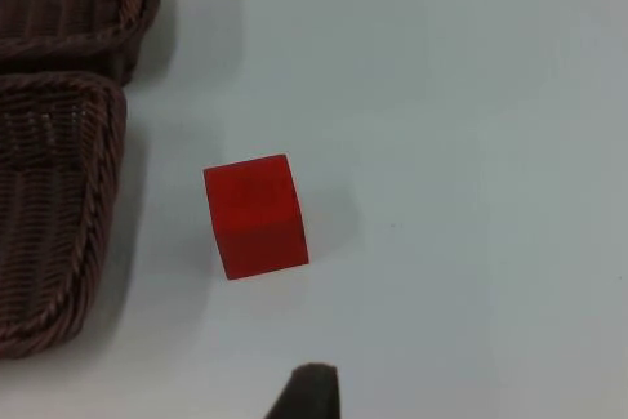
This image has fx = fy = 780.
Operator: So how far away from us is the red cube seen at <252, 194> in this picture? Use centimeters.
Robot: Around 44.2 centimeters.
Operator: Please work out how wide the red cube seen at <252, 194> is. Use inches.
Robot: Something like 1.8 inches.
